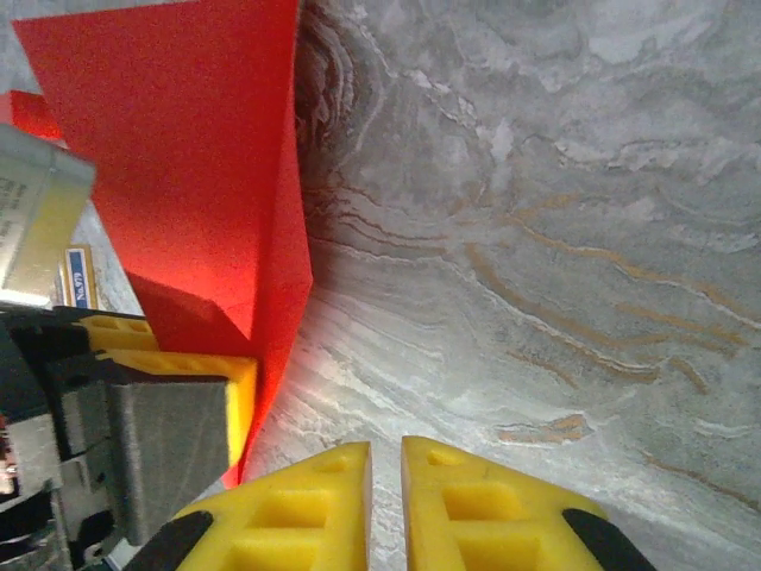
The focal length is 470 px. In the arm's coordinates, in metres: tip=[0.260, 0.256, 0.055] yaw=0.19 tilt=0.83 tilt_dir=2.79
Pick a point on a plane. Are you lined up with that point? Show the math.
Plane: pixel (180, 167)
Spot straight below the gripper: (490, 412)
Gap right in the picture ≈ -0.089 m
Gap up in the picture ≈ 0.073 m
Picture right, in the arm's axes = (cos(yaw), sin(yaw)) = (cos(0.19), sin(0.19)) = (0.982, 0.189)
Picture up, in the arm's axes = (-sin(yaw), cos(yaw)) = (-0.189, 0.982)
Move = gap right · picture right + gap up · picture up = -0.089 · (0.982, 0.189) + 0.073 · (-0.189, 0.982) = (-0.101, 0.055) m
Goal = tip + move = (0.260, 0.256) + (-0.101, 0.055) = (0.159, 0.311) m
Length of the move = √((-0.101)² + 0.055²) = 0.115 m
Lined up (within 0.02 m)? 0.115 ≥ 0.02, so no
